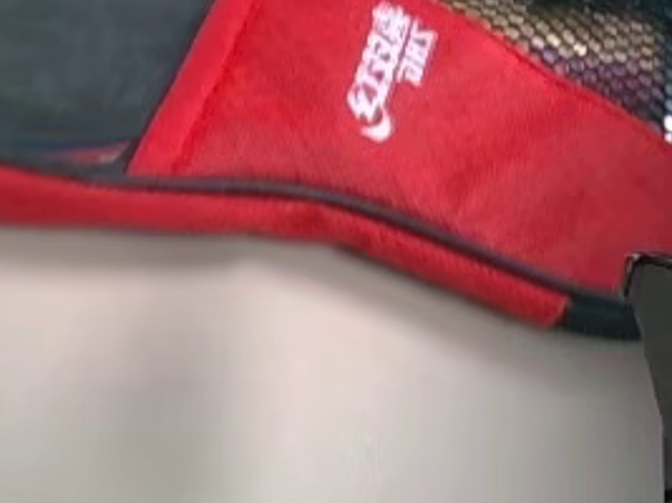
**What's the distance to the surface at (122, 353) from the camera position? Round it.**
Around 0.19 metres.

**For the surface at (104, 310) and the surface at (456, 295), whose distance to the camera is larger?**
The surface at (456, 295).

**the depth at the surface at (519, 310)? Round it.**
Around 0.21 metres.

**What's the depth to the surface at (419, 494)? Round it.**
Around 0.20 metres.

